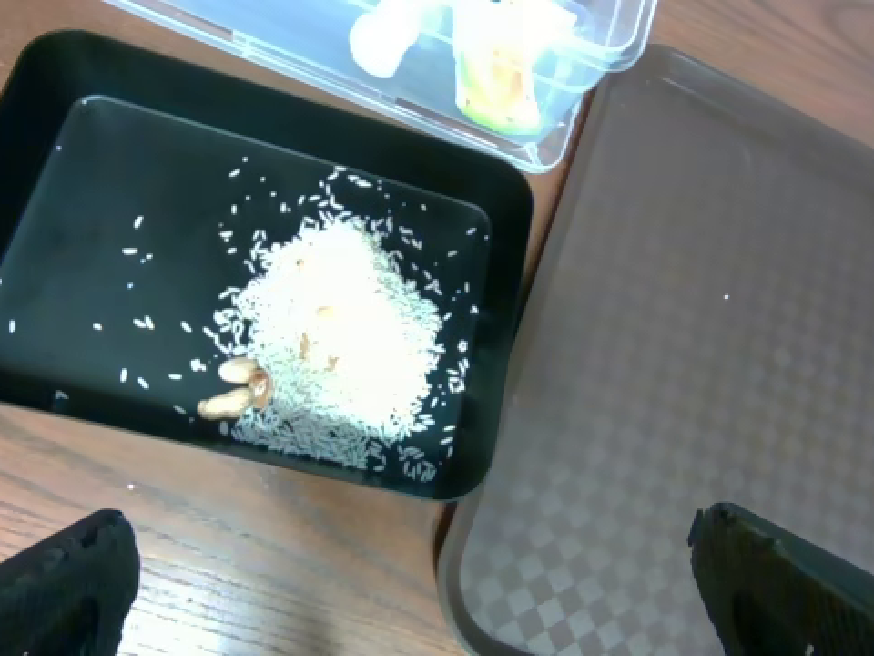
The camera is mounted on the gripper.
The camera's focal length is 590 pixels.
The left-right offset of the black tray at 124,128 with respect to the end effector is 15.9 cm to the left.
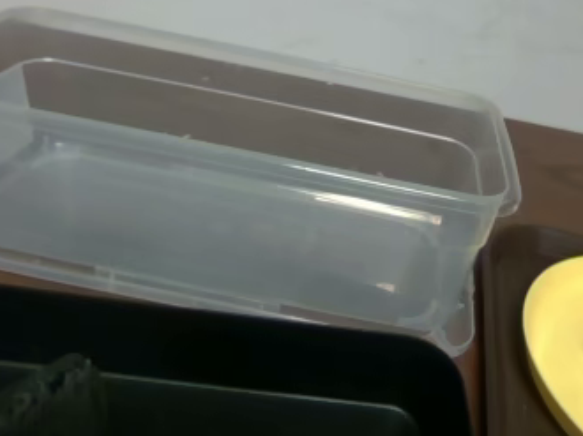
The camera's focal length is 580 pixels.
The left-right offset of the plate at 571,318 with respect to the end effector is 12.7 cm to the right.
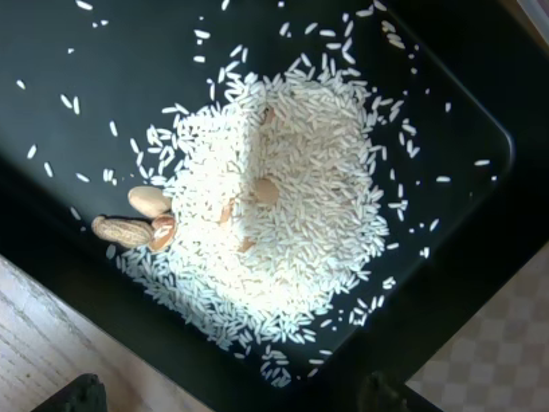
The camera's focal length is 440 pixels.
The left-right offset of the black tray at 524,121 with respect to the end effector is 12.9 cm to the right.
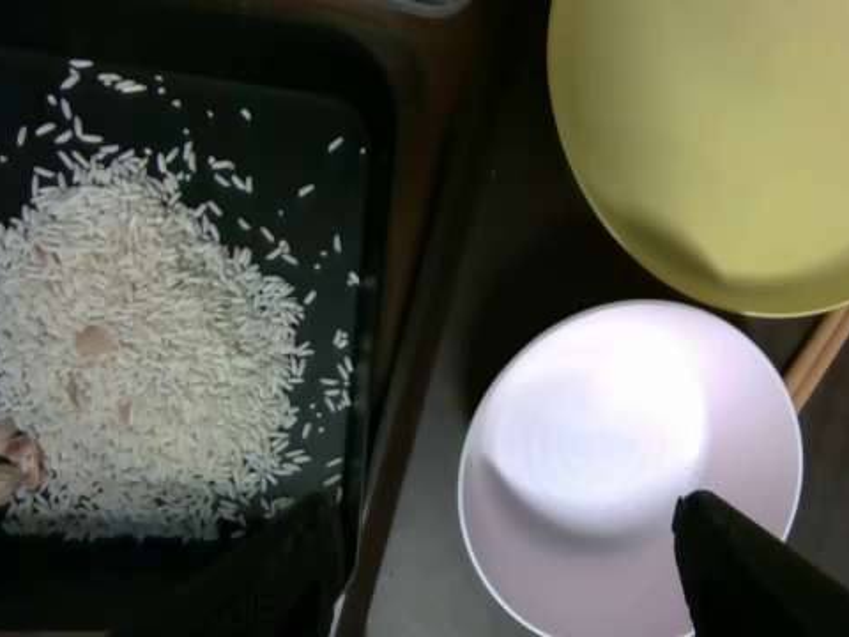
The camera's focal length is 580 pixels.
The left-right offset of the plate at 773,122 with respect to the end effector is 11.1 cm to the right.
